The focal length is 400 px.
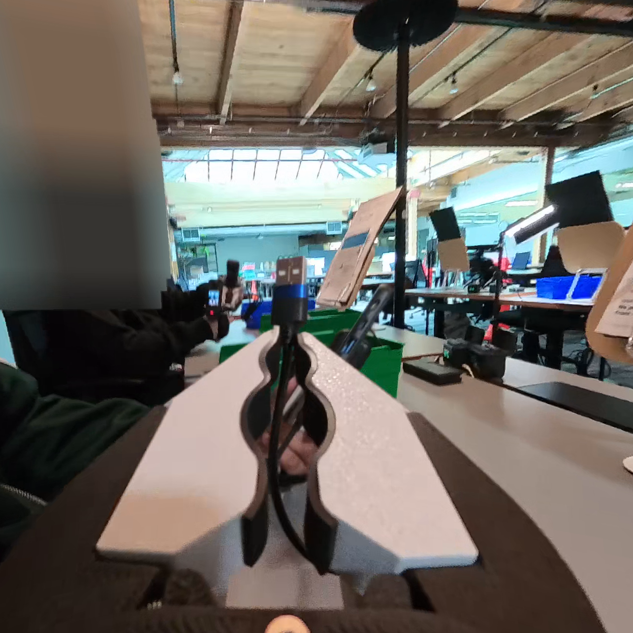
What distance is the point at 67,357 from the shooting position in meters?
0.989

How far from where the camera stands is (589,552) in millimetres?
312

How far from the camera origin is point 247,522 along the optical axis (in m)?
0.065

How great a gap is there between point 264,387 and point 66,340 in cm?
108.1

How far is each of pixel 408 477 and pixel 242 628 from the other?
41 mm

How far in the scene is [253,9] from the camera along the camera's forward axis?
4.238m

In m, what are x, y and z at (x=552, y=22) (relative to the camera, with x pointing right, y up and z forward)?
(2.143, 2.641, 4.259)

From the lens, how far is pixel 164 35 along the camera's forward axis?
4.432m

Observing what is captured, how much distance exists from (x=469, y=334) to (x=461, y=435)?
428 millimetres

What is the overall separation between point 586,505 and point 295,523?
0.914 feet

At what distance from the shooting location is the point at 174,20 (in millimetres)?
4199

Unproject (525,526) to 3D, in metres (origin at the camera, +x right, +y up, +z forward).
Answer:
(0.036, -0.037, 0.066)

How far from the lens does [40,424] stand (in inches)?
13.81

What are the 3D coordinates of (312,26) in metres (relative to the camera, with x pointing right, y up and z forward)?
(-0.085, 2.998, 4.691)

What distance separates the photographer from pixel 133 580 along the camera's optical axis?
0.053 meters

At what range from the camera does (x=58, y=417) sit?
36.7cm

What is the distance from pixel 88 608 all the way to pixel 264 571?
0.297 meters

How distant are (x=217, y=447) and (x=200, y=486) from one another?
11 mm
